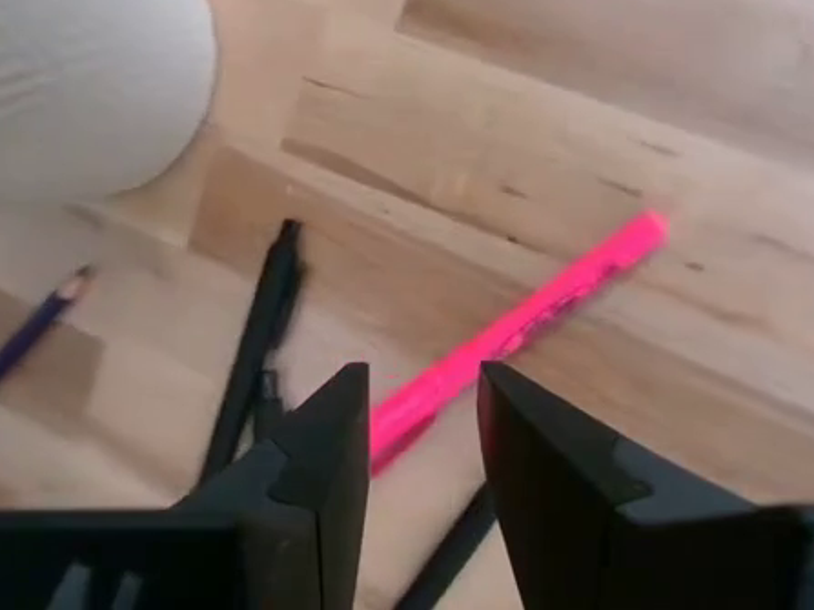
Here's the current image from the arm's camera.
How far forward is the pink pen near (518, 332), measured from the fingertips along where the gripper points?
Answer: Around 0.064 metres.
Give me the side offset to the pink pen near (518, 332), measured from the fingertips.
Answer: 0.032 metres right.
